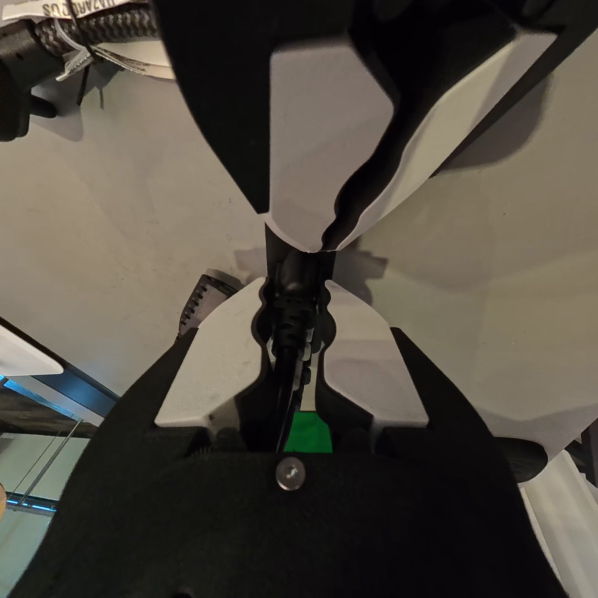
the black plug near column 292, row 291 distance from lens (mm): 122
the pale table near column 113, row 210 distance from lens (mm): 162
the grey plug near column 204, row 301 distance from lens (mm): 171
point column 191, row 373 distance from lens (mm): 76
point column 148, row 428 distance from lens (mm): 62
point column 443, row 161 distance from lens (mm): 79
